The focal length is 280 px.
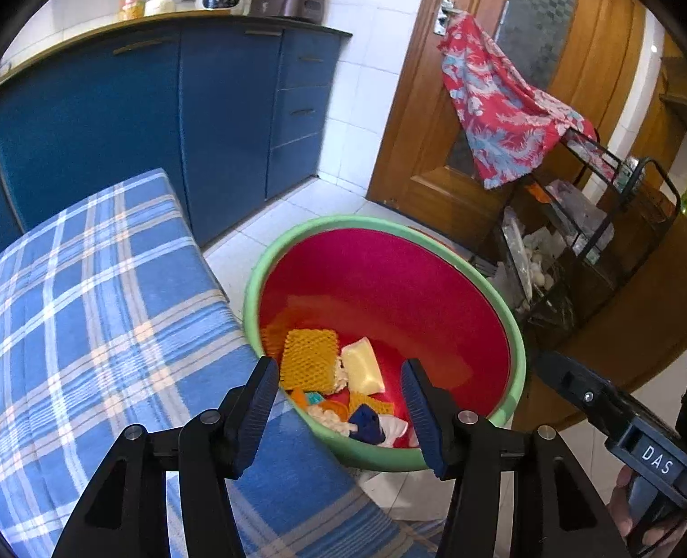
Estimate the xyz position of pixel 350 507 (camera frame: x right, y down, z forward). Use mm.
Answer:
(4, 113, 103)

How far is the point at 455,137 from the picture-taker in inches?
36.93

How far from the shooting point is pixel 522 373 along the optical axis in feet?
0.597

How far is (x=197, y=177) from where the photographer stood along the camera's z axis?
70.1 cm

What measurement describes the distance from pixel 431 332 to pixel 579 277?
717 mm

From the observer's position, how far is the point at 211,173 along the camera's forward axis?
74.6 centimetres

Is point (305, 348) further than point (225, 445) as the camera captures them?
Yes

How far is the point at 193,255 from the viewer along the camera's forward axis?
0.194 metres

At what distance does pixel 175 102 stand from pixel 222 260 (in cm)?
56.3

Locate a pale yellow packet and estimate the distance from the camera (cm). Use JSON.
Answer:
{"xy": [363, 365], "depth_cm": 41.0}

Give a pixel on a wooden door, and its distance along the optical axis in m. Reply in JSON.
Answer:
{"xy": [420, 155], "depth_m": 1.058}

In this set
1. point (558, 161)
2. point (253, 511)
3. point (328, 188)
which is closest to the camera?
point (253, 511)

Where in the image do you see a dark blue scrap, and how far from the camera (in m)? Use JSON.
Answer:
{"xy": [367, 424], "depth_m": 0.289}

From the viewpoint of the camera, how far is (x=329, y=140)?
123.1cm

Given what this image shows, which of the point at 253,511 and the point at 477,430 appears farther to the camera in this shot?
the point at 253,511

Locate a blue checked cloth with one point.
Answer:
(79, 308)

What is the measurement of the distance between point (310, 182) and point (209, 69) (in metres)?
0.867

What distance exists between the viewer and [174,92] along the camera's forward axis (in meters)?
0.461

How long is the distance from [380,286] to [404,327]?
0.074 m

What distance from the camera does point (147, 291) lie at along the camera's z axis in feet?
0.532

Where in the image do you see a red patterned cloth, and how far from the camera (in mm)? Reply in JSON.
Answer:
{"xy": [491, 101], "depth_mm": 634}

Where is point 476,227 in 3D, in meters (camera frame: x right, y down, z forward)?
(0.591, -0.233, 1.123)

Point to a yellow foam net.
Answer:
(309, 359)
